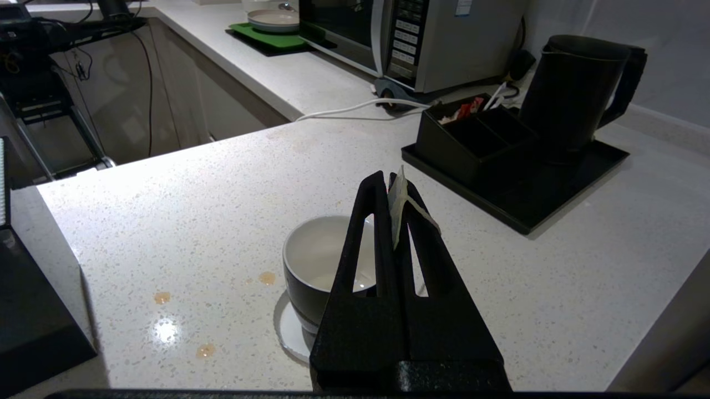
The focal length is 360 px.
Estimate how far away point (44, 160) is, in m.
1.081
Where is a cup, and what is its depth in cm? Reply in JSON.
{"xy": [314, 243], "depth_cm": 33.7}
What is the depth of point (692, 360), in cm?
89.2
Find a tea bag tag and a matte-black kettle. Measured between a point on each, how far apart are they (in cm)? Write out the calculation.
Tea bag tag: at (402, 197), depth ≈ 10.4 cm
Matte-black kettle: at (583, 65), depth ≈ 53.5 cm
Offset in the image plane ≈ 38.3 cm
Depth offset = 53.5 - 10.4 = 43.1 cm
Distance = sqrt(offset in the image plane^2 + depth offset^2) = sqrt(38.3^2 + 43.1^2) = 57.7 cm
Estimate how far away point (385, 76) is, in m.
0.809
